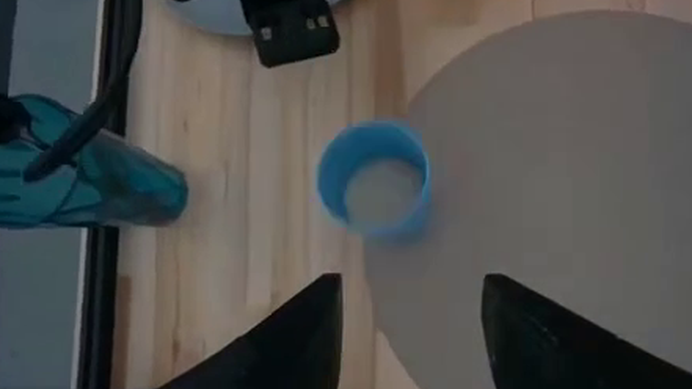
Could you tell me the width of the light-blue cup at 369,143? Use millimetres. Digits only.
96
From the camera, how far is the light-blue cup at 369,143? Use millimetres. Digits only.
419
